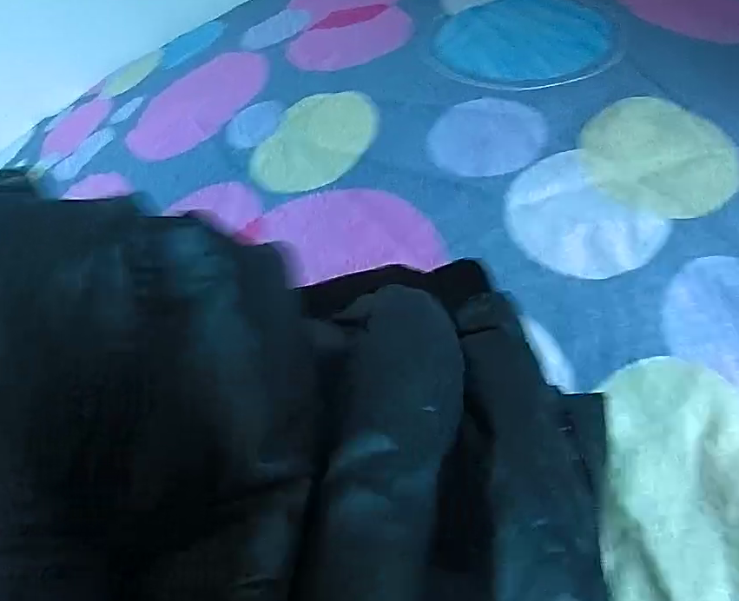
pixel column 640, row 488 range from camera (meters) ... 0.18
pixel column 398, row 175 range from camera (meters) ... 0.33
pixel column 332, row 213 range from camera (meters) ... 0.33
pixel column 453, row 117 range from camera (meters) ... 0.34
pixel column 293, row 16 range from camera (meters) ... 0.52
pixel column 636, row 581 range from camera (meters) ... 0.16
